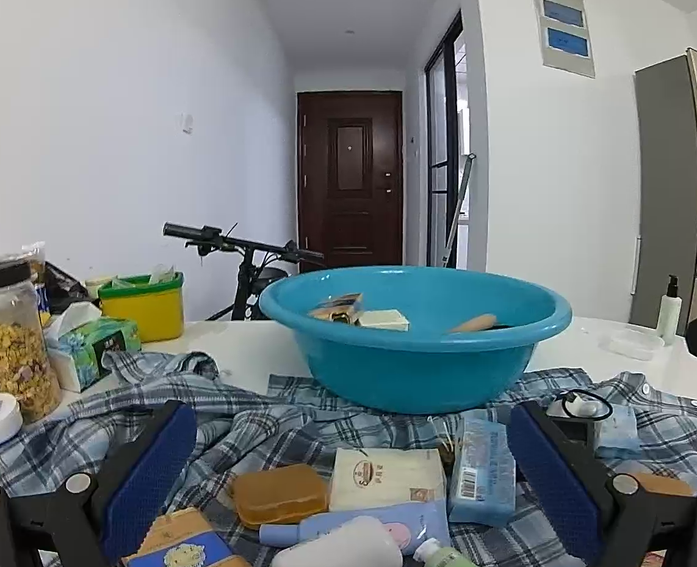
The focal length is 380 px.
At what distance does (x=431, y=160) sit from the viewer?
307.3 centimetres

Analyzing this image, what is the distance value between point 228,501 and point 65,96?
0.897 meters

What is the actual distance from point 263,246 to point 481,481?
2.965ft

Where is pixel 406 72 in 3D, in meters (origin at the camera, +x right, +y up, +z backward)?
(0.650, 2.409, -3.764)

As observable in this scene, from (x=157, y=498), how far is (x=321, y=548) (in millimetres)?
107

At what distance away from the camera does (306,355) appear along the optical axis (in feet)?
1.135

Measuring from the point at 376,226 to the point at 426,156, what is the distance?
49.25 inches

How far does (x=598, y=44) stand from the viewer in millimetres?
1333

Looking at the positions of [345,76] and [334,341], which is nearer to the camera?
[334,341]

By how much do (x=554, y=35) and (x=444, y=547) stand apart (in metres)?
2.058

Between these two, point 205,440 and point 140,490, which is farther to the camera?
point 205,440

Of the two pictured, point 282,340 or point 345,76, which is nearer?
point 282,340

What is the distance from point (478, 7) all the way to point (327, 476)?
1959mm

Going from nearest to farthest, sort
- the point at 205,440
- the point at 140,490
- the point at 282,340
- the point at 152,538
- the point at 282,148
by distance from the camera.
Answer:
the point at 140,490
the point at 152,538
the point at 205,440
the point at 282,340
the point at 282,148

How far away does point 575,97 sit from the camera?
4.683 feet

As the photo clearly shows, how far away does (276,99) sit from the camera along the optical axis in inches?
115.47

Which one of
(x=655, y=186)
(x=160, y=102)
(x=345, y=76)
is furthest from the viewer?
(x=345, y=76)

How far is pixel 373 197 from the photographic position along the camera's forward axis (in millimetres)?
4204

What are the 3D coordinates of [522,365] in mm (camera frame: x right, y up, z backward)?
(160, -74, -314)

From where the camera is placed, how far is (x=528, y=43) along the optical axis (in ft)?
4.517

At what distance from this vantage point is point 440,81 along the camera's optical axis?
8.414ft

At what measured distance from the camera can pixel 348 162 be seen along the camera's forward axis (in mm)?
4114

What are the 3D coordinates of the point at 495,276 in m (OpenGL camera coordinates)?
(0.206, 0.011, -0.499)
